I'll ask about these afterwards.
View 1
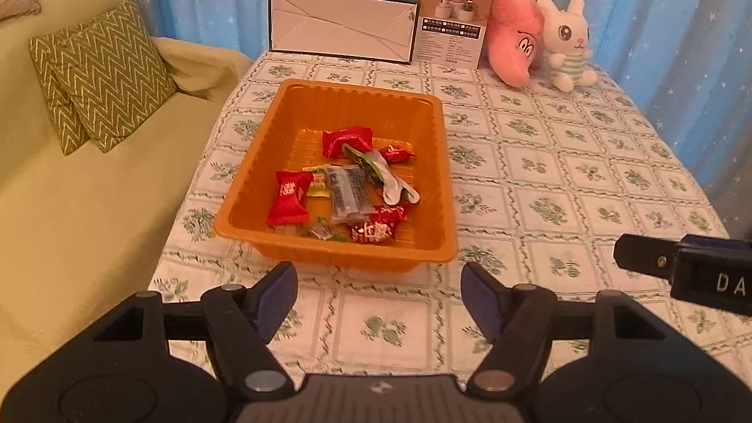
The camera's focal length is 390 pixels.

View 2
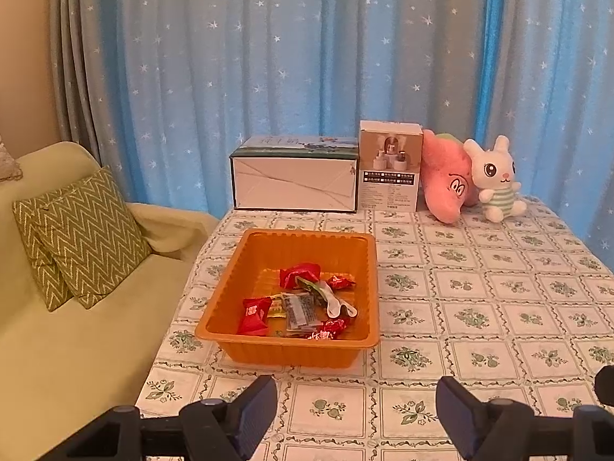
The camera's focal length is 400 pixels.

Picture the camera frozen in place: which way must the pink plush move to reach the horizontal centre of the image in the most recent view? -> left
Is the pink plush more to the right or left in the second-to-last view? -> right
